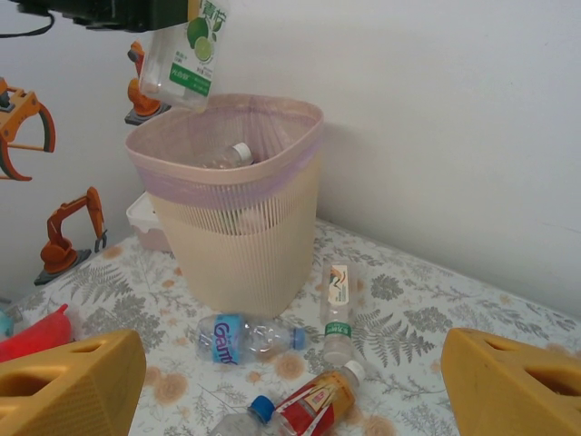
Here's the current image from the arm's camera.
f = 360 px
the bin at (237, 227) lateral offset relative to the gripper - Left 2.7 inches.
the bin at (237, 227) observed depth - 17.8 inches.
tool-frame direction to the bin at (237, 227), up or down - Down.
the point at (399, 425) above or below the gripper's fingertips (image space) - Below.
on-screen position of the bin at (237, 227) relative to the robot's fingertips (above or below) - Above.
